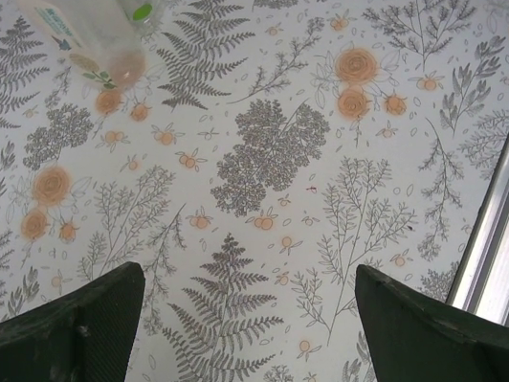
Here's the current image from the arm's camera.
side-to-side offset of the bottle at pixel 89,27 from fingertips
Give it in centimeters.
It comes to 13.7 centimeters left.
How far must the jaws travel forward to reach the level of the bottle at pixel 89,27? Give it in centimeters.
Roughly 25.0 centimeters.
